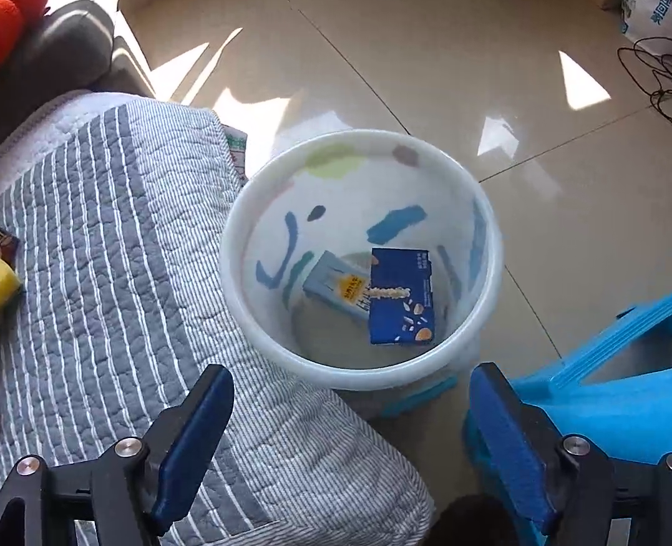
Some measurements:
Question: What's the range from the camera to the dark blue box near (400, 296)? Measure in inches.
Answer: about 13.9 in

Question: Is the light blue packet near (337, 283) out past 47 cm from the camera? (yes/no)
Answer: no

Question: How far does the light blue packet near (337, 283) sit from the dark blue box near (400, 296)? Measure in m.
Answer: about 0.061 m

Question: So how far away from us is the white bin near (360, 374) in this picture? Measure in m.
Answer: about 0.212 m

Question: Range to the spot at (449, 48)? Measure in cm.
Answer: about 74.1 cm

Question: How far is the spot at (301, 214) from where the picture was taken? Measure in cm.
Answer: about 32.3 cm

